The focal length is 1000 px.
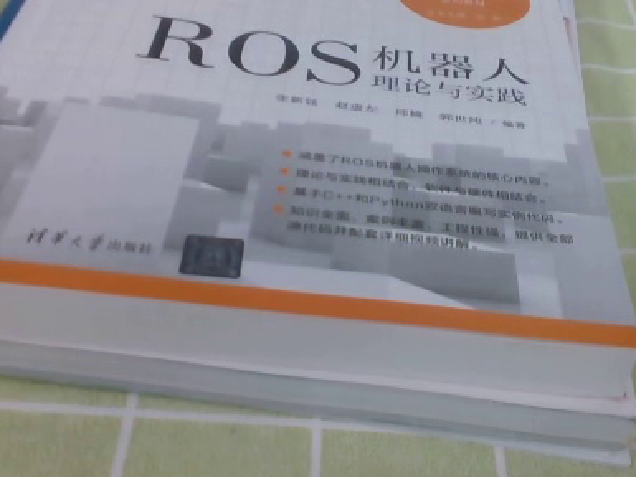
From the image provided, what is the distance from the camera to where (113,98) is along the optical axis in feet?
1.009

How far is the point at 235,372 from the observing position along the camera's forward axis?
252mm

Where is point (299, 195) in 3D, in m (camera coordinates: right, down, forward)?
(-0.005, -0.012, 0.274)

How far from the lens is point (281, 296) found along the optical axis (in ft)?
0.808

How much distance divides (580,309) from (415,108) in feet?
0.309

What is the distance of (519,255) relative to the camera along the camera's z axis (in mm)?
257

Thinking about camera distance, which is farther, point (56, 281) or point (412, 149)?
point (412, 149)

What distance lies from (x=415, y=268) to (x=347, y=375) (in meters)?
0.032

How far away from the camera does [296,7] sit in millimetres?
355

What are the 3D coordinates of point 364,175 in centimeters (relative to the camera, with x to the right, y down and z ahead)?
(1.3, -1.8, 28.1)

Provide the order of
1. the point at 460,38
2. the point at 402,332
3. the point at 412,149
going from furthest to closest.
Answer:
the point at 460,38, the point at 412,149, the point at 402,332

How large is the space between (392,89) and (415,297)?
95mm

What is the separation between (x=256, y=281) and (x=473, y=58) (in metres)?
0.128

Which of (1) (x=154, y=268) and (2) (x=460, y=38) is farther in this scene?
(2) (x=460, y=38)

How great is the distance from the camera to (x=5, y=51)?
1.070 ft

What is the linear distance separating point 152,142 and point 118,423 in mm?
81

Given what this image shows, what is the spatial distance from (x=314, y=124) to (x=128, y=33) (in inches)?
3.12

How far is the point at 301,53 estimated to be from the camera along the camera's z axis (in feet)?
1.085

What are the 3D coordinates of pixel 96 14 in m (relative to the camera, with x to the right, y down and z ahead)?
(-0.075, -0.076, 0.346)

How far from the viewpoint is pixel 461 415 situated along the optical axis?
0.811 ft

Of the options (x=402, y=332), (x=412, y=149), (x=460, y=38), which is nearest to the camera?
(x=402, y=332)

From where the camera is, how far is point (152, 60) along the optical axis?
1.063ft

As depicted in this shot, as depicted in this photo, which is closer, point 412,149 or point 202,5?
point 412,149
